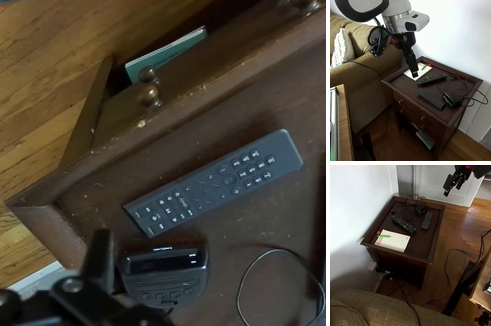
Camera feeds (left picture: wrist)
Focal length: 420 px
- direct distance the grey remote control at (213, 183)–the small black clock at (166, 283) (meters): 0.124
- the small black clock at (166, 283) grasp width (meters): 0.093
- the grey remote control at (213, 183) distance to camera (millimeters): 403
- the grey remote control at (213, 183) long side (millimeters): 170
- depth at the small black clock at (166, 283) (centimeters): 45.0
